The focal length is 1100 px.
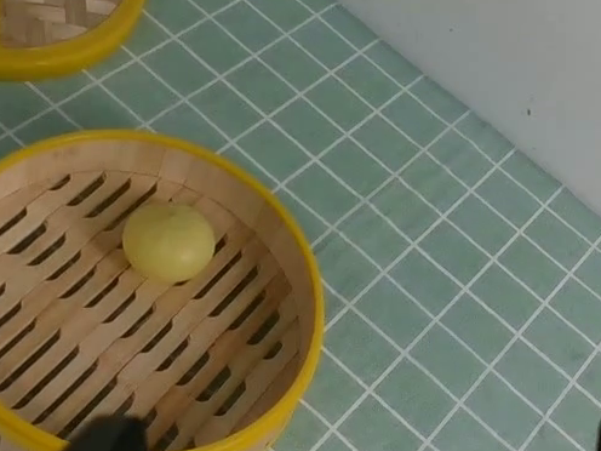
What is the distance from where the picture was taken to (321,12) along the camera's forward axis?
92.6cm

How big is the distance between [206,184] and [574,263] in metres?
0.30

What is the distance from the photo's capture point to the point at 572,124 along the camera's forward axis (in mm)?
848

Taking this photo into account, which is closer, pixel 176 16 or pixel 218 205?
pixel 218 205

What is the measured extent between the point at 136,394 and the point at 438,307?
0.794ft

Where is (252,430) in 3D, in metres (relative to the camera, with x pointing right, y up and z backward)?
(-0.026, -0.110, -0.593)

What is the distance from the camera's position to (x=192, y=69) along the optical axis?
0.84 m

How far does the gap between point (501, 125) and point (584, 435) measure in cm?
27.3

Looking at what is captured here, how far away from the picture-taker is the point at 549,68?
83.4 cm

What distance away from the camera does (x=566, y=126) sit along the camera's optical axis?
85.3cm

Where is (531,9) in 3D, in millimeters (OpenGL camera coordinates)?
(173, 162, -817)

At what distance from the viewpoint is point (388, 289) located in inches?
30.23

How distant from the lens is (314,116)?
850mm

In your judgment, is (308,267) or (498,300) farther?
(498,300)

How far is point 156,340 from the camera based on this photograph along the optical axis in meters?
0.65

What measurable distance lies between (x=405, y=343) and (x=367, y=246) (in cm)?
8.1

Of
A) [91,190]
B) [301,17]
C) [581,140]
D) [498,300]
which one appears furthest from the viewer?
[301,17]

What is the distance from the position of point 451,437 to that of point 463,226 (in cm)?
18.0

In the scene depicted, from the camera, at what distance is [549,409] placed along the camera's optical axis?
745 mm

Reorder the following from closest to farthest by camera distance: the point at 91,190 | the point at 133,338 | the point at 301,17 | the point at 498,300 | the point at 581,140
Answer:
the point at 133,338 < the point at 91,190 < the point at 498,300 < the point at 581,140 < the point at 301,17

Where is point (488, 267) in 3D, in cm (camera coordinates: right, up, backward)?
(13.9, -3.1, -80.8)

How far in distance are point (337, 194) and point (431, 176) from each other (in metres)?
0.09

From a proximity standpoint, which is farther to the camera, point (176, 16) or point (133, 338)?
point (176, 16)
